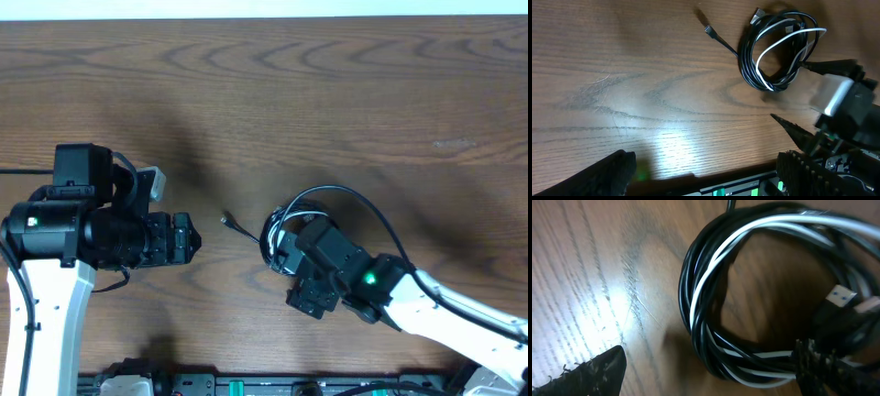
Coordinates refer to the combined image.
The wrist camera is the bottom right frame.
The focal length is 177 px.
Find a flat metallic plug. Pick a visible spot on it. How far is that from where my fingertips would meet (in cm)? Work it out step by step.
Where the fingertips would meet: at (704, 362), depth: about 9.5 cm
Flat metallic plug: at (839, 298), depth: about 12.0 cm
Ahead = object depth - fingertip depth = 12.0 - 9.5 = 2.5 cm
Right of the fingertips: about 9.3 cm
Down from the fingertips: about -3.4 cm
Distance = sqrt(ahead^2 + right^2 + down^2) = sqrt(2.5^2 + 9.3^2 + (-3.4)^2) = 10.2 cm
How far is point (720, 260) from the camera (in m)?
0.112
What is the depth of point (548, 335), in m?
0.128
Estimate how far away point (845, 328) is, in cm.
10.8
